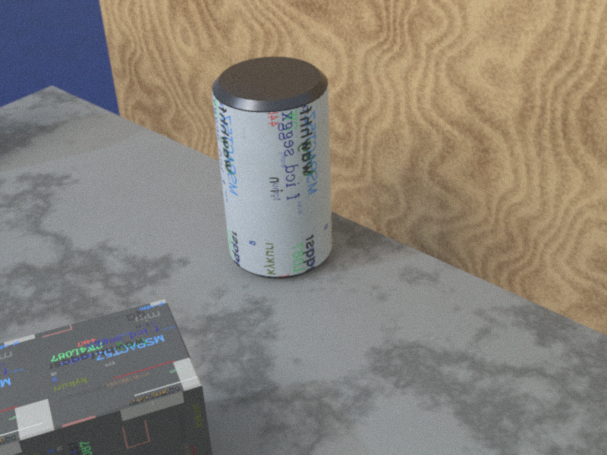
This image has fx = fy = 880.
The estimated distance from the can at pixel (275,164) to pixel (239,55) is 24.2 centimetres.
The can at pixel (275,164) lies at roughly 49.0 centimetres from the camera.
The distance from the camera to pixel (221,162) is 51.5 centimetres.
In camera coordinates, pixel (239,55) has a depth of 70.6 centimetres.
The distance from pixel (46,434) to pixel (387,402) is 17.9 centimetres.
